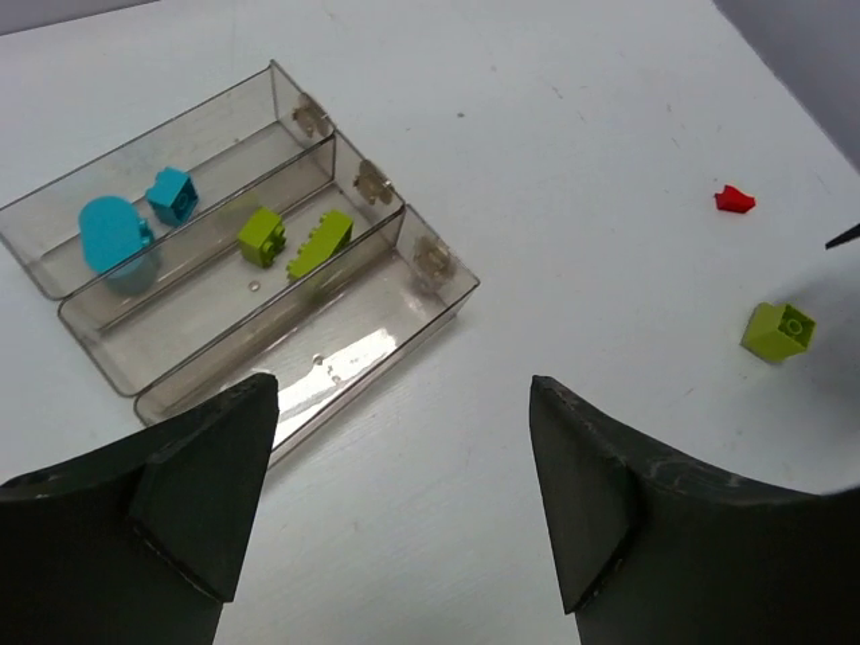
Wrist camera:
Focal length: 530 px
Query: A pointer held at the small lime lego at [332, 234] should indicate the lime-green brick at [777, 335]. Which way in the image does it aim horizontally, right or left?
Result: right
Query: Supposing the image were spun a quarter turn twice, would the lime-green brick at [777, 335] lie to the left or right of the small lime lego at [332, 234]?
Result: left
